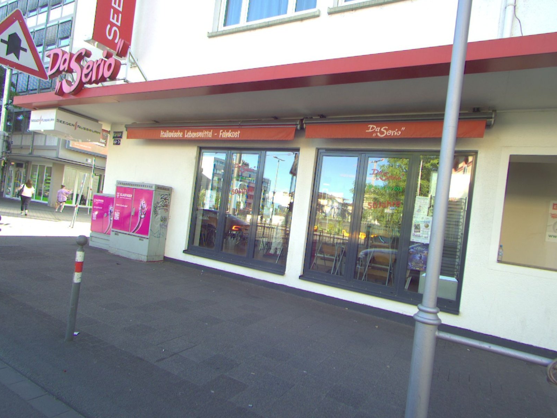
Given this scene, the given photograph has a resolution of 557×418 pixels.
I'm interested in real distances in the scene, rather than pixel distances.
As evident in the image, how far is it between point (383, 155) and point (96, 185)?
2687 cm

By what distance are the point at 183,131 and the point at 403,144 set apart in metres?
4.68

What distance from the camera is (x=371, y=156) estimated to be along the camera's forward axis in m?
5.95

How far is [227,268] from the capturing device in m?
7.25

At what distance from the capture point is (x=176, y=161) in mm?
8282

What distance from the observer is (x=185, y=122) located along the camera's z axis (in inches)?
324

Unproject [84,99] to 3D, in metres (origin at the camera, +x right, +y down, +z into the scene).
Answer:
(-4.20, -2.27, 7.56)

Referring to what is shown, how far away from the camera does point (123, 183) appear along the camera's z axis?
8.34 m

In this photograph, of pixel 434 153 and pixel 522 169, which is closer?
pixel 434 153

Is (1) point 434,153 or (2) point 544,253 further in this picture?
(2) point 544,253

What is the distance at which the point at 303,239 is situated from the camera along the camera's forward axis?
645 centimetres

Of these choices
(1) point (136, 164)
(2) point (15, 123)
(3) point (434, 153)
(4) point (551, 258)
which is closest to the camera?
(3) point (434, 153)

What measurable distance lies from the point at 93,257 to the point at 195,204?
2538 mm

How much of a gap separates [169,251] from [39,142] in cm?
2433

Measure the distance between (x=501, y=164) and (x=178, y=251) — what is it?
6533 millimetres

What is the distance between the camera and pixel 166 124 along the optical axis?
8.09m

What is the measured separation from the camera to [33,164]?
26288mm

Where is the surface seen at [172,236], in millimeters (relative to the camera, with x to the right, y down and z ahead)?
(-2526, 624, 8171)

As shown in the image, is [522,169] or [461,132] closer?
[461,132]

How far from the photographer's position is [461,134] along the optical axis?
2.01m

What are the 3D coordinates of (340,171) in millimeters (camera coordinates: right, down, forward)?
(2801, -1604, 15565)

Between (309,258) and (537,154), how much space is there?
149 inches

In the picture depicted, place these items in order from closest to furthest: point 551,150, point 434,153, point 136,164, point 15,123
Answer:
point 551,150
point 434,153
point 136,164
point 15,123
